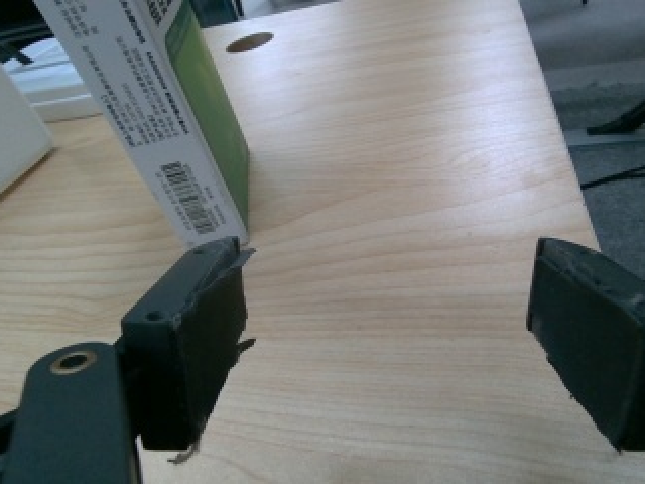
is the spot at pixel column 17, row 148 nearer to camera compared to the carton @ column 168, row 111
no
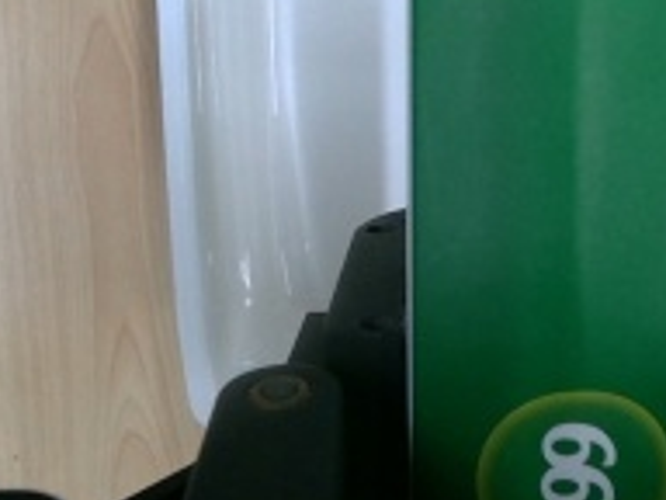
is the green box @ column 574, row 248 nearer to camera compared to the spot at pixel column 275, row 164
yes
